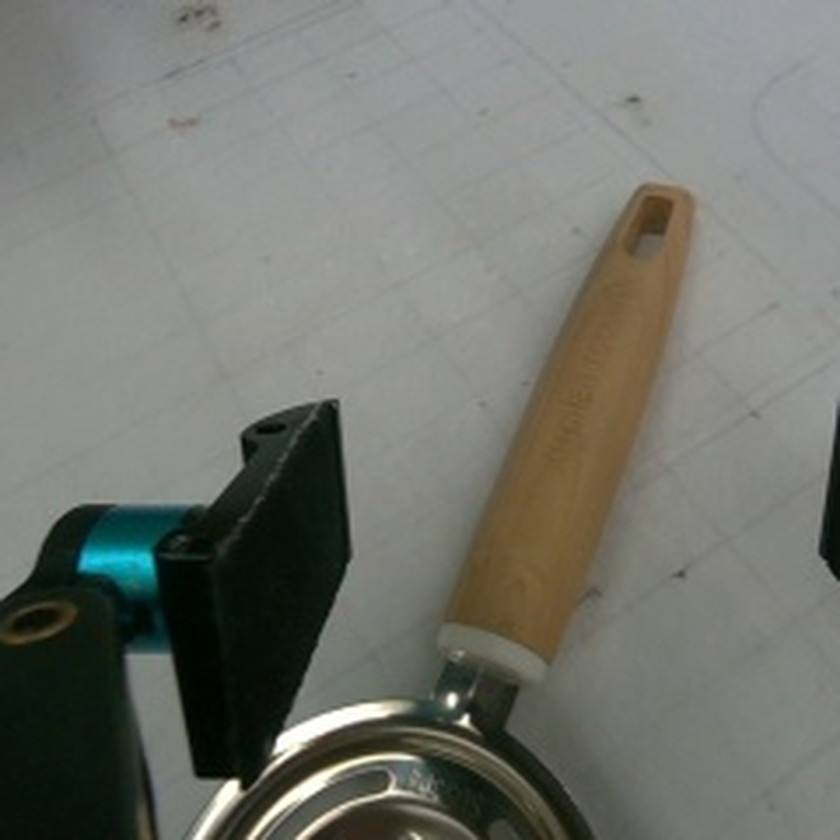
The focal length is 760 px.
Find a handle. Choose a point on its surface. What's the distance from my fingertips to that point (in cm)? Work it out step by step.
Where the fingertips would meet: at (566, 463), depth ≈ 11.2 cm
Handle: at (540, 526), depth ≈ 13.7 cm
Ahead = object depth − fingertip depth = 13.7 − 11.2 = 2.5 cm
Right of the fingertips ≈ -0.3 cm
Down from the fingertips ≈ 1.3 cm
Total distance = √(ahead² + right² + down²) = √(2.5² + (-0.3)² + 1.3²) = 2.8 cm
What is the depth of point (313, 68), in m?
0.242
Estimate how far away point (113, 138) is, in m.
0.234
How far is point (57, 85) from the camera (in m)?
0.251
